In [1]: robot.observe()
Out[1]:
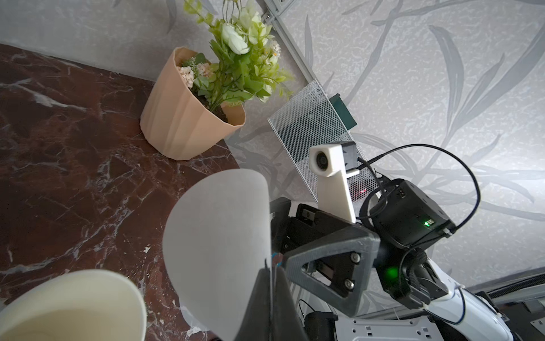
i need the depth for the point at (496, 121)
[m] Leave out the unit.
0.504

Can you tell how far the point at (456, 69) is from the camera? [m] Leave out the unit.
0.515

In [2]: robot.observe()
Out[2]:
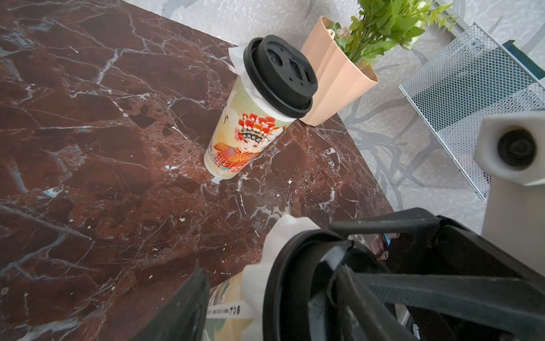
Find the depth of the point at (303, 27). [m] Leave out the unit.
0.611

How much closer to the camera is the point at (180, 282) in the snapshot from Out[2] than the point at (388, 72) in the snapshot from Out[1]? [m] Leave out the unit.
0.353

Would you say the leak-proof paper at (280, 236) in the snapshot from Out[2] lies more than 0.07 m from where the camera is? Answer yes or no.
yes

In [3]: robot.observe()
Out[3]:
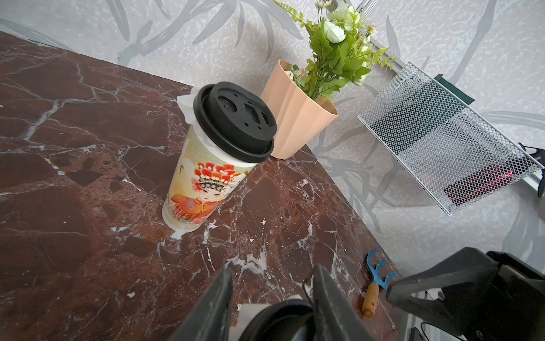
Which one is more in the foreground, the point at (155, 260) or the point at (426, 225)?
point at (155, 260)

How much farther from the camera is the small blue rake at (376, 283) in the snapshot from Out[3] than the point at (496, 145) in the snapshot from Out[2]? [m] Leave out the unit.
0.347

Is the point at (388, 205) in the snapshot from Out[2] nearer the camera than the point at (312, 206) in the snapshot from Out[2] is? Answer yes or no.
no

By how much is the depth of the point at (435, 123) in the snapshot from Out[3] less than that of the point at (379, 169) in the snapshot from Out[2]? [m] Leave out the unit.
0.204

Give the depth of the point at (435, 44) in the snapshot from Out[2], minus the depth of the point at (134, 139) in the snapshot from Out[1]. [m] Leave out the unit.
0.149

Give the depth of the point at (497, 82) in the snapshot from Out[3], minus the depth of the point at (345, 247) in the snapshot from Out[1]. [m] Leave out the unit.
0.327

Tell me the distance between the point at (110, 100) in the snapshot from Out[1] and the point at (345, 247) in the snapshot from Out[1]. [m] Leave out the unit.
0.534

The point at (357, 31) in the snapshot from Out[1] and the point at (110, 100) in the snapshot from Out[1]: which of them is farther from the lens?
point at (357, 31) in the snapshot from Out[1]

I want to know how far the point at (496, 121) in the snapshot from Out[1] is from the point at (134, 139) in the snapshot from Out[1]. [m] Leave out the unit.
0.904

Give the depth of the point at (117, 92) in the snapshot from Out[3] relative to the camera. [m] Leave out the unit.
0.352

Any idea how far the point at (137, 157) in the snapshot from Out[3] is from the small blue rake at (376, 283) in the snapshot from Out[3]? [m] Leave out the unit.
0.556

